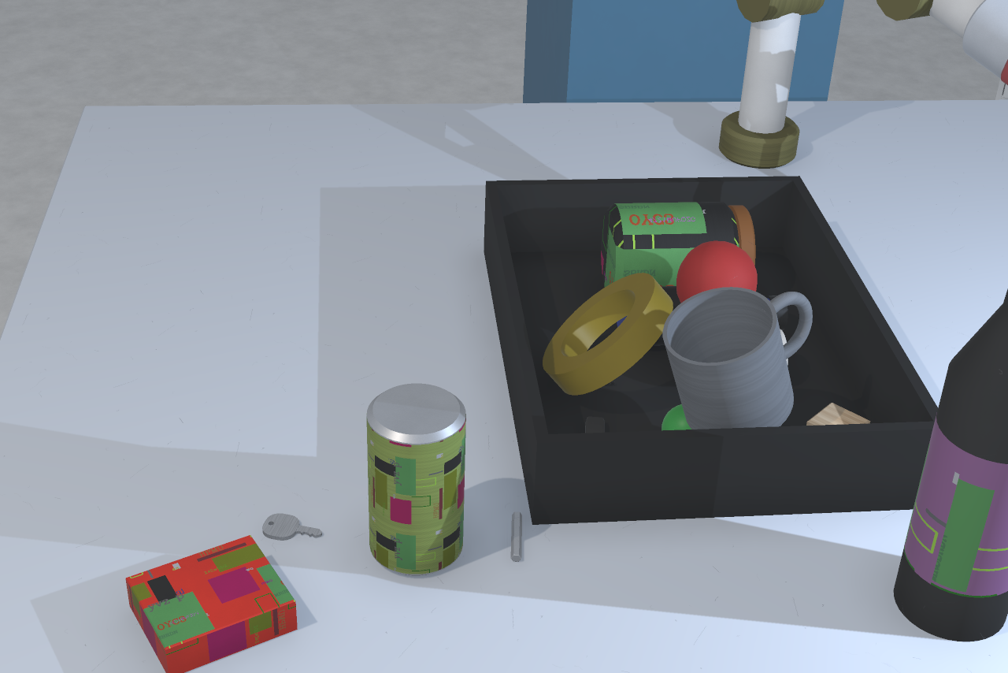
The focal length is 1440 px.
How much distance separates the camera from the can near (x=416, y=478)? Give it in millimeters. 942 millimeters
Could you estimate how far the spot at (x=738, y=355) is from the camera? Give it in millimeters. 1104 millimeters
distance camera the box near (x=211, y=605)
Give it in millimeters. 926 millimeters
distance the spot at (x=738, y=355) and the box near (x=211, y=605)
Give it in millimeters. 440 millimeters
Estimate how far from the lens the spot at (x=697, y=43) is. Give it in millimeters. 2204 millimeters
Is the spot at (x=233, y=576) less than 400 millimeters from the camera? no
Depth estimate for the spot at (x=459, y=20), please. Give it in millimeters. 3925 millimeters
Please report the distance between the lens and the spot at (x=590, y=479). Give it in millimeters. 1026 millimeters
